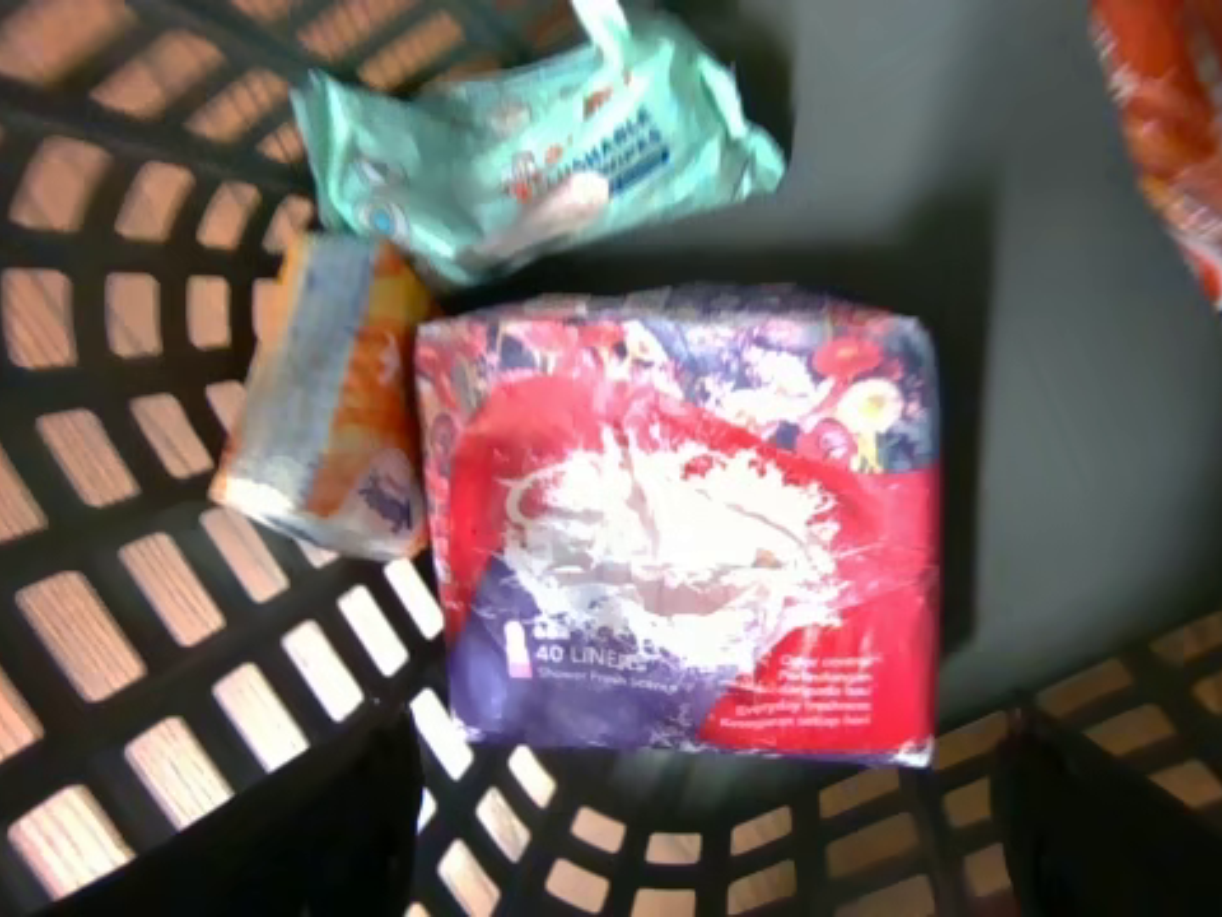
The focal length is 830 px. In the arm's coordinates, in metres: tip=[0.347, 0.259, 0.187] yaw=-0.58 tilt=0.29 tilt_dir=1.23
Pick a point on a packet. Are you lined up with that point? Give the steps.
Packet: at (681, 441)
Spot straight below the gripper: (727, 524)
Offset right in the picture ~ -0.012 m
Offset up in the picture ~ 0.020 m
Picture right, in the arm's axes = (cos(yaw), sin(yaw)) = (cos(-0.58), sin(-0.58)) = (0.836, -0.548)
Picture up, in the arm's axes = (-sin(yaw), cos(yaw)) = (0.548, 0.836)
Move = offset right * picture right + offset up * picture up = -0.012 * (0.836, -0.548) + 0.020 * (0.548, 0.836) = (0.001, 0.023) m
New position = tip + move = (0.347, 0.259) + (0.001, 0.023) = (0.348, 0.282) m
Length of the move = sqrt(0.001**2 + 0.023**2) = 0.023 m
Lined up (within 0.02 m)? 0.023 >= 0.02, so no
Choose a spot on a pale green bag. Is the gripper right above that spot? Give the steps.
Pale green bag: at (574, 149)
Spot straight below the gripper: (727, 524)
Offset right in the picture ~ -0.040 m
Offset up in the picture ~ 0.089 m
Picture right, in the arm's axes = (cos(yaw), sin(yaw)) = (cos(-0.58), sin(-0.58)) = (0.836, -0.548)
Picture up, in the arm's axes = (-sin(yaw), cos(yaw)) = (0.548, 0.836)
Move = offset right * picture right + offset up * picture up = -0.040 * (0.836, -0.548) + 0.089 * (0.548, 0.836) = (0.015, 0.096) m
New position = tip + move = (0.347, 0.259) + (0.015, 0.096) = (0.362, 0.355) m
Length of the move = sqrt(0.015**2 + 0.096**2) = 0.097 m
Lined up (within 0.02 m)? 0.097 >= 0.02, so no
